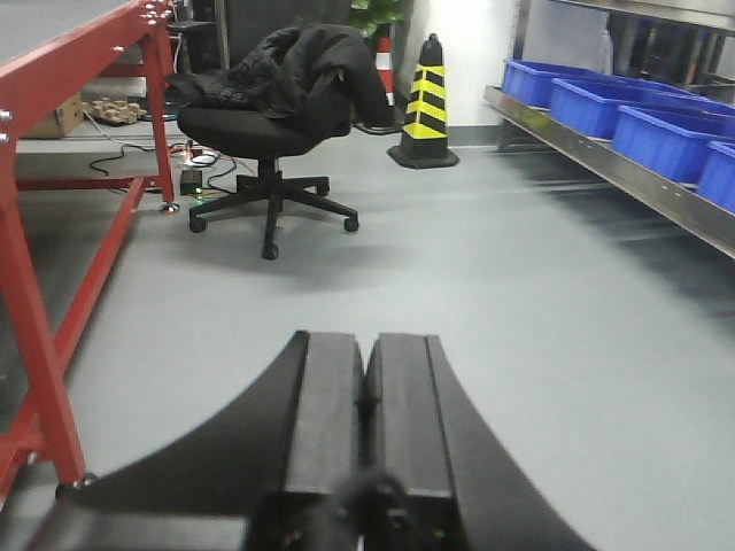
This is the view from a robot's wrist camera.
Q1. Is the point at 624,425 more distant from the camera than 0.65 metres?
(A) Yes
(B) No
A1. (A)

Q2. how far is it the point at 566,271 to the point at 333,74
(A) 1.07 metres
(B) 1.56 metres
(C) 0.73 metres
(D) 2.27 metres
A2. (A)

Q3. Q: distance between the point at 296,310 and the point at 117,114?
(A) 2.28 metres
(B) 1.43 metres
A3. (A)

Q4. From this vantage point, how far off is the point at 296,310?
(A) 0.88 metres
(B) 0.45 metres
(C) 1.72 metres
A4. (C)

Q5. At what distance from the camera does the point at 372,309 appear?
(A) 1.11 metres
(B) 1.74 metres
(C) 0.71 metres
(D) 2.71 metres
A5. (B)

